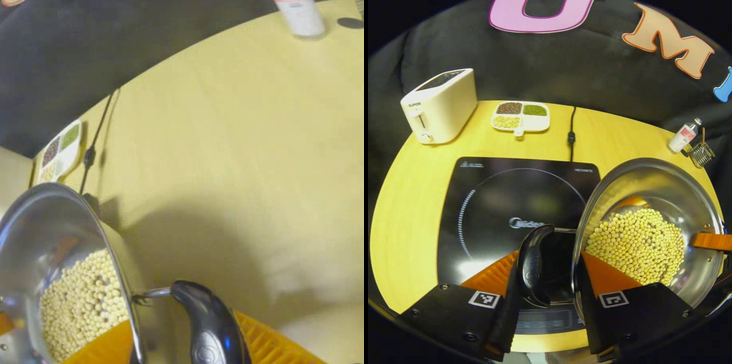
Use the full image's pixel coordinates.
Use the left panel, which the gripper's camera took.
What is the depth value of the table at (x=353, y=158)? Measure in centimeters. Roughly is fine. It's about 16 cm away.
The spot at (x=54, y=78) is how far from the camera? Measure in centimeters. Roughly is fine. The depth is 42 cm.
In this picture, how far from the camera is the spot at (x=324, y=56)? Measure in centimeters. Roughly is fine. I'd estimate 22 cm.
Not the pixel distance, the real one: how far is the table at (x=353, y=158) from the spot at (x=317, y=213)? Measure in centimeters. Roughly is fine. Close to 6 cm.
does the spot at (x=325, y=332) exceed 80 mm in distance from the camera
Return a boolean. true
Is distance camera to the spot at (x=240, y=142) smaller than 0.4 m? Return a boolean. true
